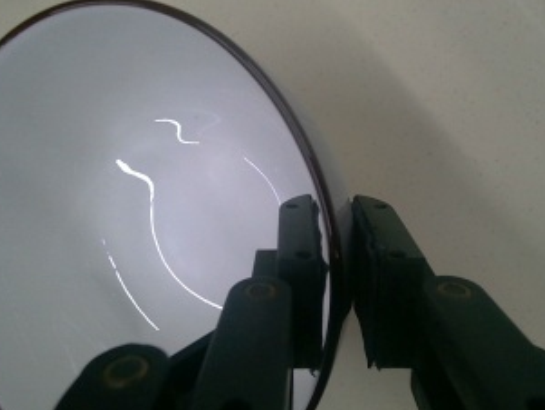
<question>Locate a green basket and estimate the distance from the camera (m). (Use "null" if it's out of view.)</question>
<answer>null</answer>
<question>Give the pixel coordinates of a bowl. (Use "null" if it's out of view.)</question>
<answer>(96, 211)</answer>
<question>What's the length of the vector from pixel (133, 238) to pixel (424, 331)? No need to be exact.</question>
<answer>approx 0.10 m</answer>
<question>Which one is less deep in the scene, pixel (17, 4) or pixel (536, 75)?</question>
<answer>Pixel (536, 75) is in front.</answer>
